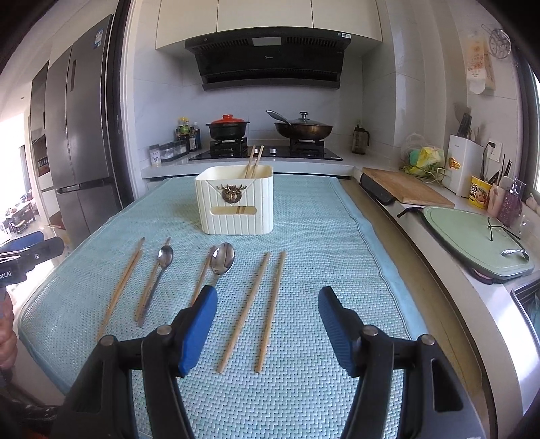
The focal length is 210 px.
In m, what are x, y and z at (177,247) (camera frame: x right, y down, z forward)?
(-0.185, 0.029, 0.404)

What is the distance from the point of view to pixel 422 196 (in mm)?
446

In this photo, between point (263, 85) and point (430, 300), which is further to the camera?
point (263, 85)

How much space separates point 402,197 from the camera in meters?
0.43

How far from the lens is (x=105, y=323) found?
221 millimetres

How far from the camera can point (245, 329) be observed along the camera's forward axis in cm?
24.4

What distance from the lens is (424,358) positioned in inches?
1.89

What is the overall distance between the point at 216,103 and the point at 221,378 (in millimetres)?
1473

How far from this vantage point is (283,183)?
74.6 cm

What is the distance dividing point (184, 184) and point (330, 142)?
3.252 ft

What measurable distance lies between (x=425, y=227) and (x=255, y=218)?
0.36 meters

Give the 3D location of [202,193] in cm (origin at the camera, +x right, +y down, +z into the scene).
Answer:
(-12.8, -8.0, 39.6)

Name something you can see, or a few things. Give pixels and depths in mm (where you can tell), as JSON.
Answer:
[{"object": "green board", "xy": [473, 243]}, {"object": "larger spoon", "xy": [223, 258], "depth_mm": 346}, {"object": "mat", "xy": [304, 216], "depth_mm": 518}]

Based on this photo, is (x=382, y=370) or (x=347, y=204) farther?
(x=347, y=204)

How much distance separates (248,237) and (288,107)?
1.12 metres

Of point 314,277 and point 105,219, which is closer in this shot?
point 314,277

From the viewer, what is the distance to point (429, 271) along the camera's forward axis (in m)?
0.32

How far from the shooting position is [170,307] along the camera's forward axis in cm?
26.5
